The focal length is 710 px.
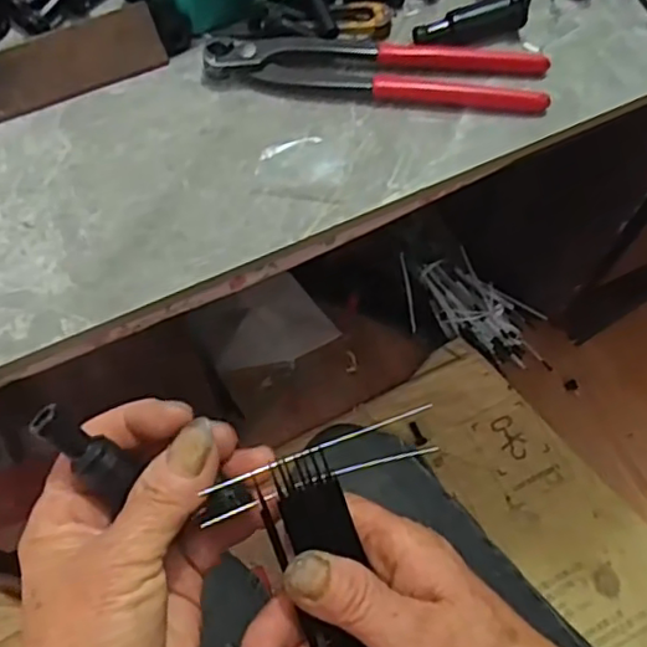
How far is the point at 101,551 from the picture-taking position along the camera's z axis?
23.6cm

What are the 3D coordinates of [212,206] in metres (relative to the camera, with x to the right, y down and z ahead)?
(-0.061, -0.064, 0.391)

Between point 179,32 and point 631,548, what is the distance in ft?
3.23

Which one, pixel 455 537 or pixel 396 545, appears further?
pixel 455 537

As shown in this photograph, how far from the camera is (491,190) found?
3.500 ft

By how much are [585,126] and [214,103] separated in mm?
217

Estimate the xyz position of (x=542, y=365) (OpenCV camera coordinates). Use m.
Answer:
(0.351, 0.069, 1.156)

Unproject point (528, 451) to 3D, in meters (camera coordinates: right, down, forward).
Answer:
(0.321, 0.201, 1.120)

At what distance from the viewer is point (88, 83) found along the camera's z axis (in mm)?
429

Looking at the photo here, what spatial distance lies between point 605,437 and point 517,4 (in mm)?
865

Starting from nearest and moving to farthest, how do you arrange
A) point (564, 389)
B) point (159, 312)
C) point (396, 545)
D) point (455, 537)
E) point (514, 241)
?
1. point (396, 545)
2. point (159, 312)
3. point (455, 537)
4. point (514, 241)
5. point (564, 389)

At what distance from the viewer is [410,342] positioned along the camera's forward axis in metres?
1.18

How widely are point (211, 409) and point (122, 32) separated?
30.01 inches

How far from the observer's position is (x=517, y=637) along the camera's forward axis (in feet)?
0.83

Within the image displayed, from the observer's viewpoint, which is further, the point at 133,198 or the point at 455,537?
the point at 455,537

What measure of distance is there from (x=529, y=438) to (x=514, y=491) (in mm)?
86

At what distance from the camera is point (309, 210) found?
392 mm

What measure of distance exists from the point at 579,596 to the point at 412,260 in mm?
578

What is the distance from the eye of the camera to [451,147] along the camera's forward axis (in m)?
0.41

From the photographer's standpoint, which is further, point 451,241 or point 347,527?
point 451,241

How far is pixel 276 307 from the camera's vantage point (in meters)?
1.10

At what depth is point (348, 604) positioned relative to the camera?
0.849 ft

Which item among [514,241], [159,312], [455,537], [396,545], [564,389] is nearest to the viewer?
[396,545]
